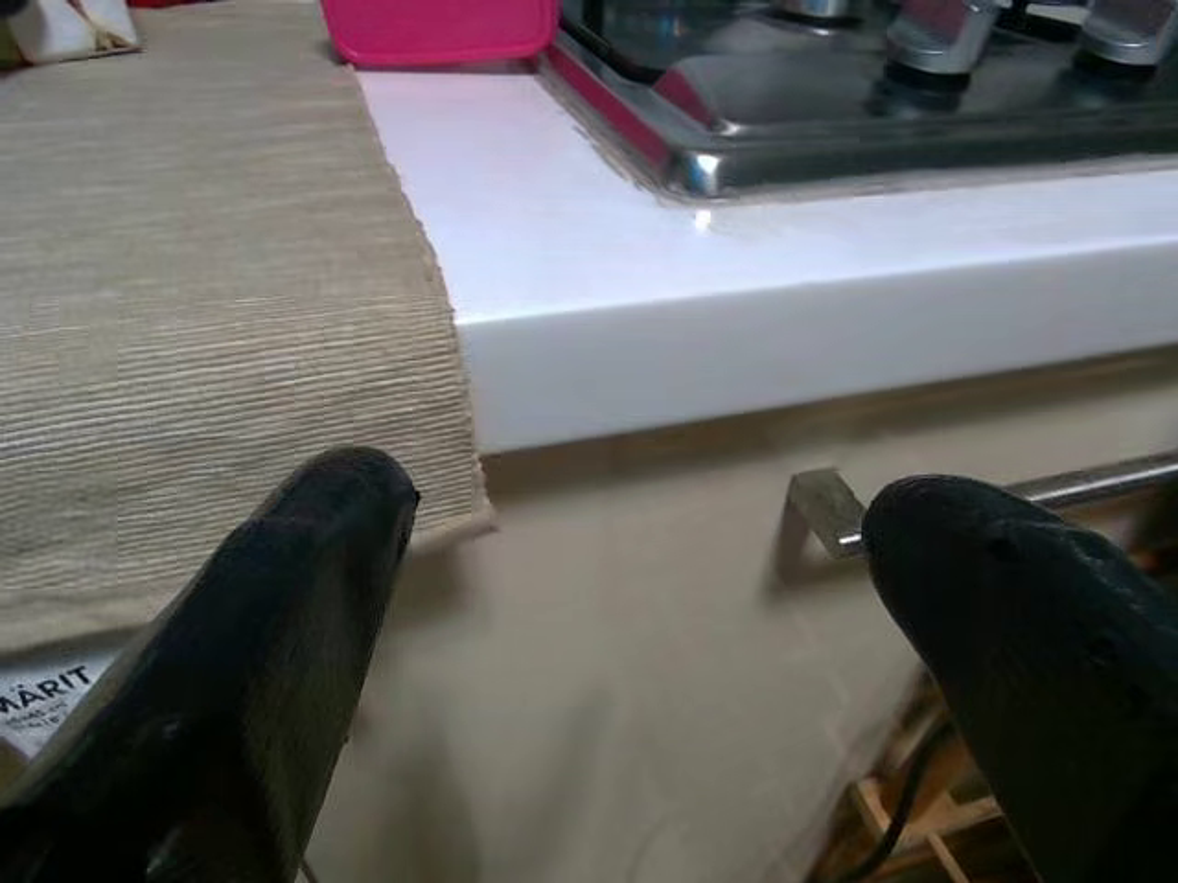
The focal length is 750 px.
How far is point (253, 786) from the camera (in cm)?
5.9
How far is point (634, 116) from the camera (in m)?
0.226
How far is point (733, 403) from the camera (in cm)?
18.3
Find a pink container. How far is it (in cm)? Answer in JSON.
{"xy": [374, 32], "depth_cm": 29.8}
